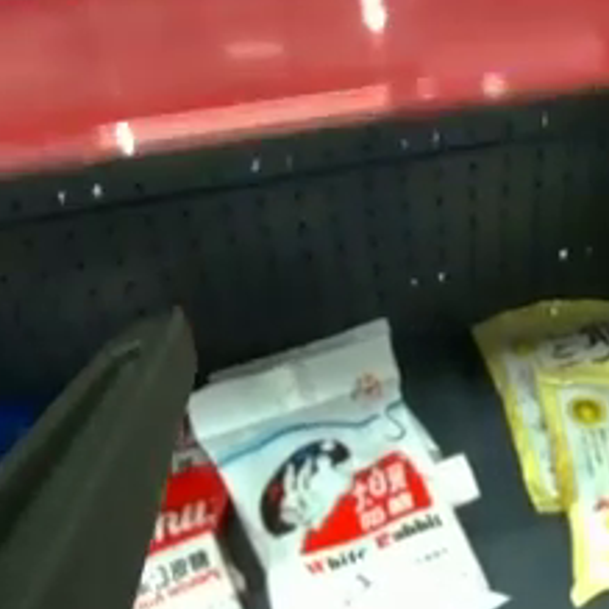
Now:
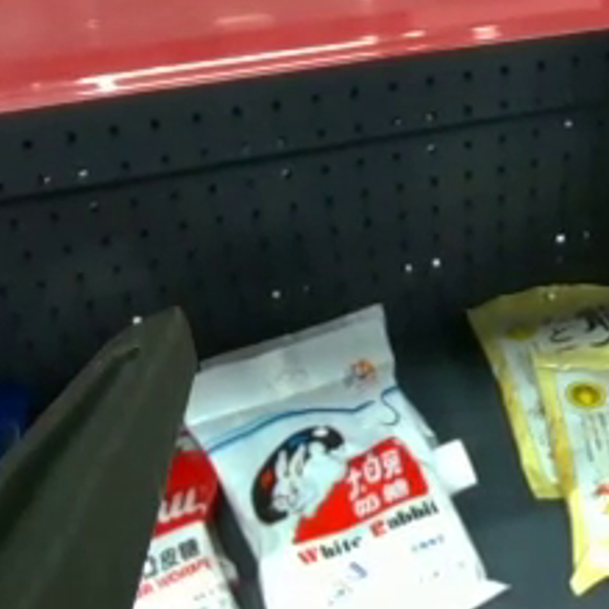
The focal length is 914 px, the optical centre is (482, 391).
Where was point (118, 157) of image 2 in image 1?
[132, 177]
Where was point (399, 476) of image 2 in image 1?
[403, 490]
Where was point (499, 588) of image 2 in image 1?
[500, 599]
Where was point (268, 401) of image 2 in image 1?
[276, 415]
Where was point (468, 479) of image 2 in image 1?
[471, 493]
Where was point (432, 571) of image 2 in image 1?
[436, 582]
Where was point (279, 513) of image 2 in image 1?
[287, 525]
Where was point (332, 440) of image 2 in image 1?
[338, 454]
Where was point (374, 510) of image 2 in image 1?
[379, 522]
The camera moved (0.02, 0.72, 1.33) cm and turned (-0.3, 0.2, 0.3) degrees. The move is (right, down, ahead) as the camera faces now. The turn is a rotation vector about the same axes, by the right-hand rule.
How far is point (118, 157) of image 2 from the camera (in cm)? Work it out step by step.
Same point in image 1: (132, 177)
Lens distortion: small
Corrected for the turn = (132, 177) rotated by (0.3, -0.2, -0.3) degrees = (127, 174)
Parallax in y = 174 − 157 = 17 px
Pixels from centre = 174 − 391 = -217 px
Depth = (focal length × move down − pixels from centre × move ahead) / parallax = (914 × 0.72 − (-217) × 1.33) / 17 = (658.08 − (-288.61)) / 17 = 946.69 / 17 = 55.7 cm
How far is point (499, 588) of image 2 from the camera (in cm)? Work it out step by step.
Same point in image 1: (500, 599)
Lens distortion: small
Corrected for the turn = (500, 599) rotated by (0.3, -0.2, -0.3) degrees = (498, 594)
Parallax in y = 594 − 588 = 6 px, too small to triangulate
Depth ≈ 54.0 cm
